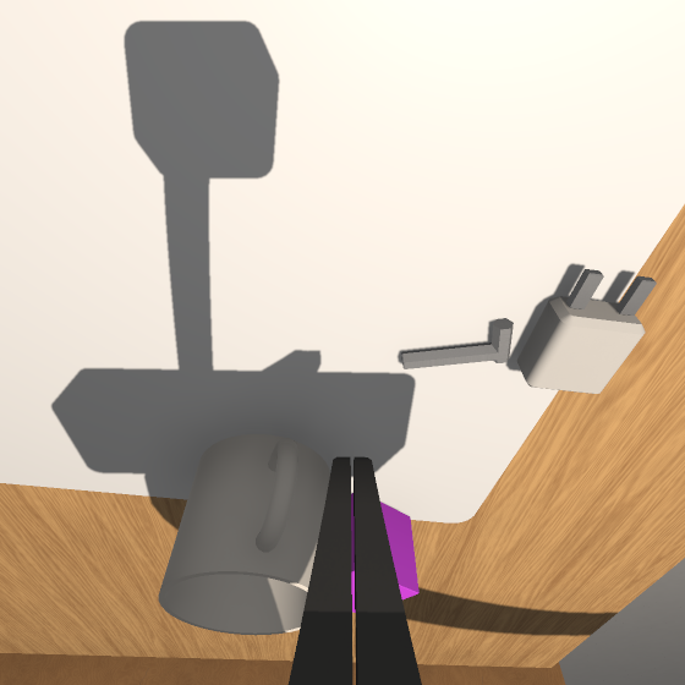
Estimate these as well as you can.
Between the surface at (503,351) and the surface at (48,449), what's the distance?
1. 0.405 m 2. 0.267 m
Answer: 2
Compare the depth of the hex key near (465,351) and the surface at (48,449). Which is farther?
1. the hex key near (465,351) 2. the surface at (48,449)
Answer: 2
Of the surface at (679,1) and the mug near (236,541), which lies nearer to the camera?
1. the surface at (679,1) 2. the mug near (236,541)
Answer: 1
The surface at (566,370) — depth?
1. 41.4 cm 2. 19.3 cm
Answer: 2
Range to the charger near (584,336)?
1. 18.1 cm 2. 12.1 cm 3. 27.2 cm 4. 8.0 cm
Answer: 1
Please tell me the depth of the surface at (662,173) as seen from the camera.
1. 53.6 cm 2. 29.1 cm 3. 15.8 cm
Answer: 3
